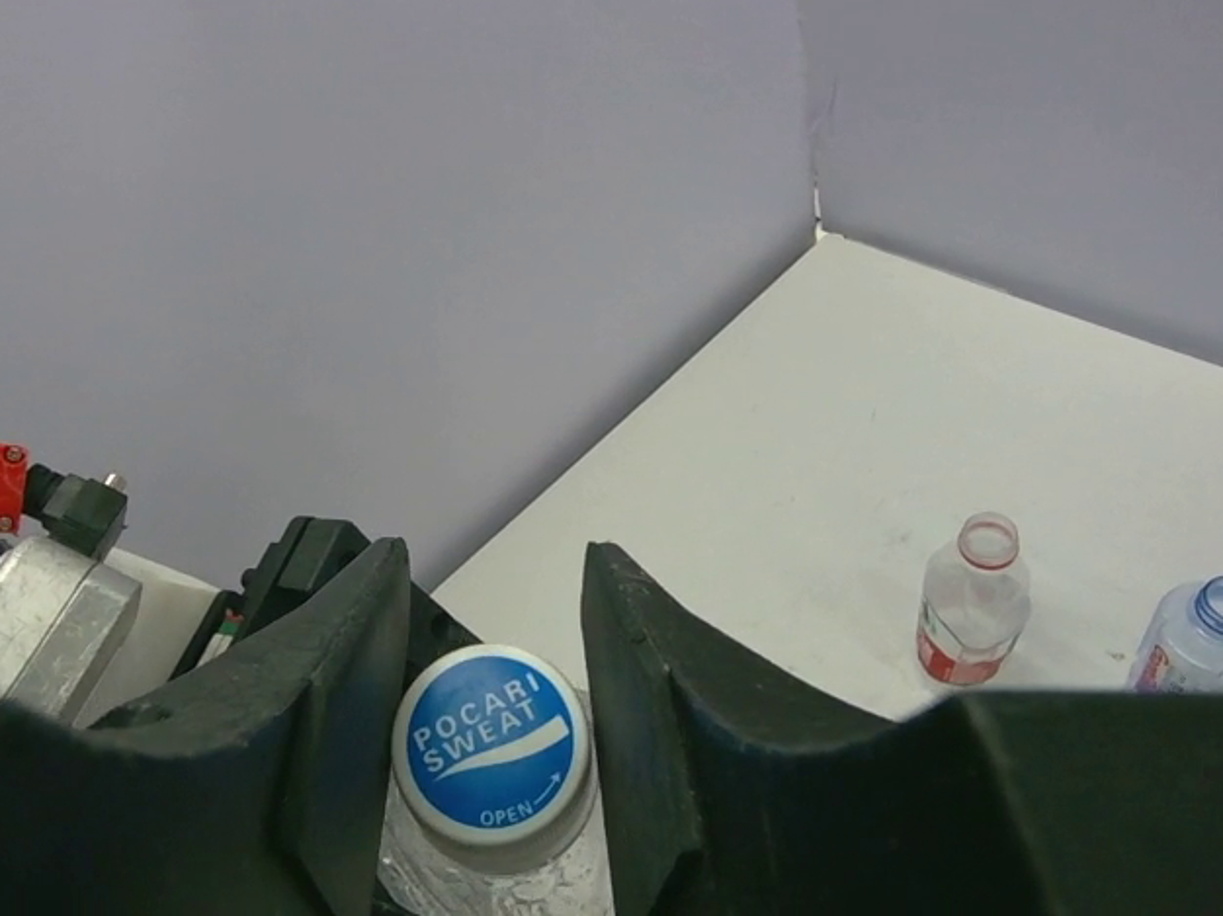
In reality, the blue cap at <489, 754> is 0.028 m wide.
